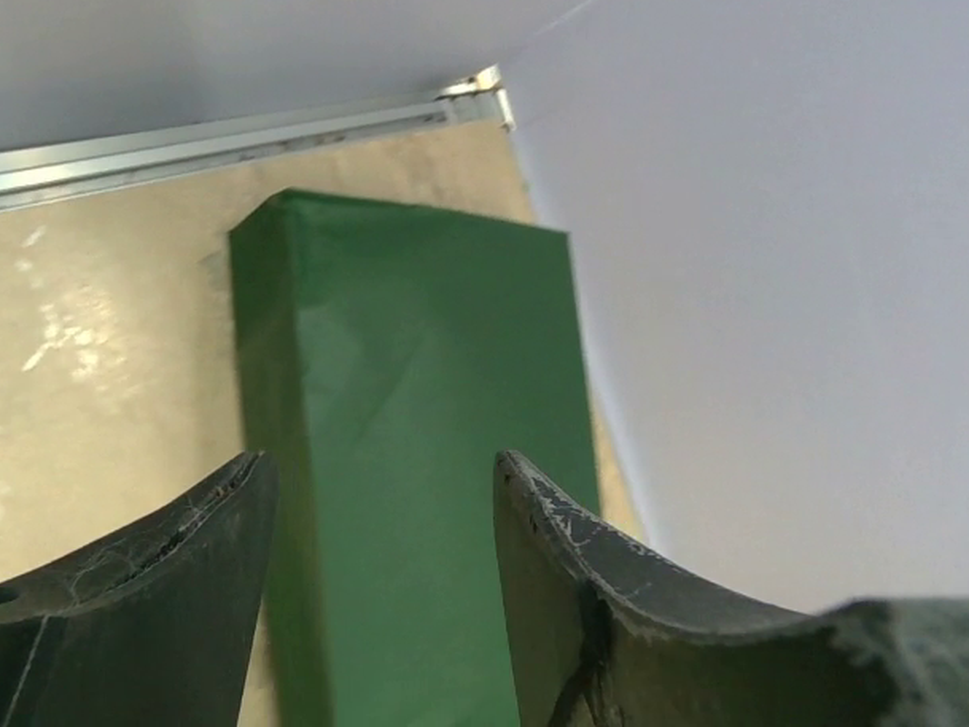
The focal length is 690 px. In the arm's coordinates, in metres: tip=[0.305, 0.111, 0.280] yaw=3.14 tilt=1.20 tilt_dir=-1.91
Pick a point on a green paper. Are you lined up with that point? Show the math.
Green paper: pixel (409, 338)
Going straight down, the gripper lands at: (56, 488)
Offset right in the picture ≈ 0.158 m
Offset up in the picture ≈ 0.088 m
Picture right, in the arm's axes = (cos(yaw), sin(yaw)) = (cos(3.14), sin(3.14)) = (-1.000, 0.002)
Picture up, in the arm's axes = (-sin(yaw), cos(yaw)) = (-0.002, -1.000)
Move = offset right × picture right + offset up × picture up = 0.158 × (-1.000, 0.002) + 0.088 × (-0.002, -1.000) = (-0.158, -0.088) m
Goal = tip + move = (0.305, 0.111) + (-0.158, -0.088) = (0.147, 0.023) m
Length of the move = √((-0.158)² + (-0.088)²) = 0.181 m
Lined up (within 0.02 m)? 0.181 ≥ 0.02, so no
